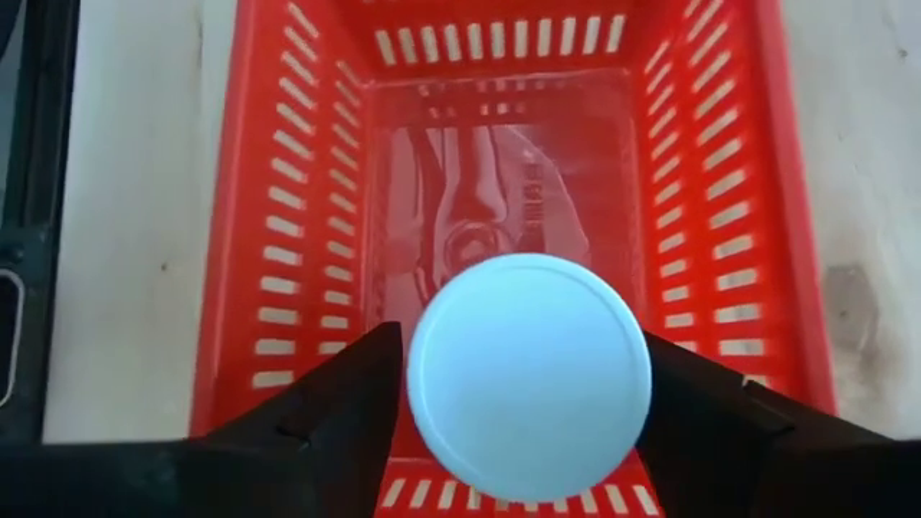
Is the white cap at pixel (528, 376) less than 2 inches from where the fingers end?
Yes.

